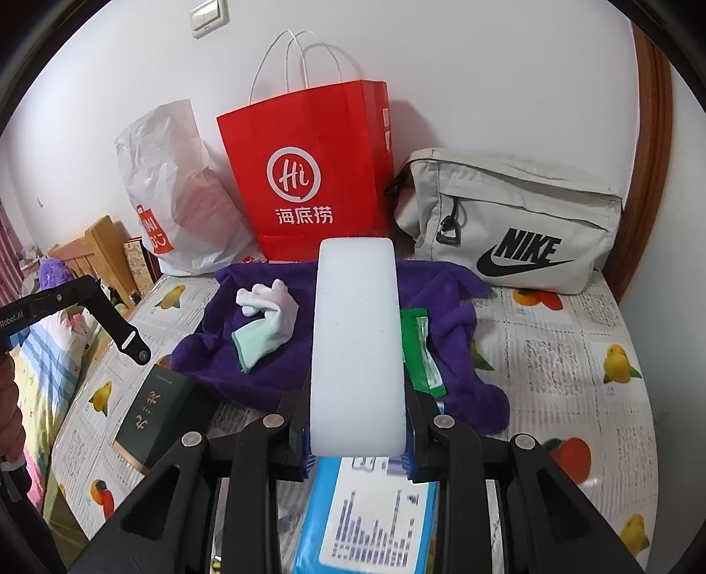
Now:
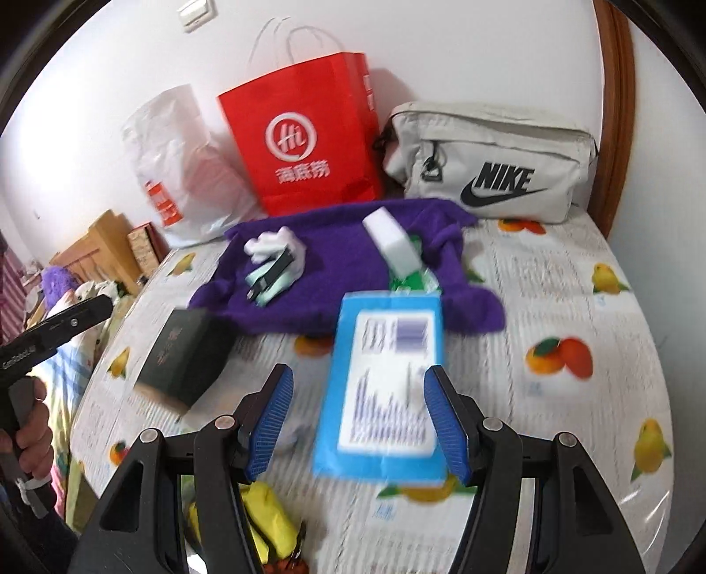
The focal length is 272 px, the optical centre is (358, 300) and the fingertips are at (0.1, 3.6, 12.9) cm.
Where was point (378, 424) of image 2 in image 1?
[360, 546]
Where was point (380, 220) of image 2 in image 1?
[384, 283]
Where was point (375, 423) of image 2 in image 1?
[357, 545]
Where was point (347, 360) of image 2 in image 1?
[334, 475]
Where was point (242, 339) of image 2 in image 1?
[225, 407]
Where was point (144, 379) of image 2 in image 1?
[122, 440]
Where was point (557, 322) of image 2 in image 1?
[562, 418]
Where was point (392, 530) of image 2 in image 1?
out of view
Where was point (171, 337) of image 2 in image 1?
[151, 399]
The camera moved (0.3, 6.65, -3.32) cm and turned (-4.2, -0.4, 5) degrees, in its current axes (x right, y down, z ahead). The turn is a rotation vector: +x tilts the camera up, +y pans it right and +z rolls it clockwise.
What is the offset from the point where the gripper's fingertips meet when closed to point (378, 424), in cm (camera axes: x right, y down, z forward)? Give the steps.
In image 1: (360, 546)
Lens distortion: too large to triangulate
Depth by eye: about 16.7 cm
Right of the camera: about 1.3 cm
Down from the camera: about 8.2 cm
Offset = (right, down, depth) - fingertips = (1.3, 8.2, 16.7) - (0.1, 3.6, 12.9) = (1.2, 4.6, 3.8) cm
Would the fingertips close on that exact spot? no
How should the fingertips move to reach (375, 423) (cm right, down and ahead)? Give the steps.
In image 1: (357, 545)
Lens distortion: too large to triangulate
Depth by eye: about 16.8 cm
Right of the camera: about 1.1 cm
Down from the camera: about 8.2 cm
Offset = (right, down, depth) - fingertips = (1.1, 8.2, 16.8) - (0.1, 3.6, 12.9) = (1.0, 4.6, 3.9) cm
Would the fingertips close on that exact spot? no
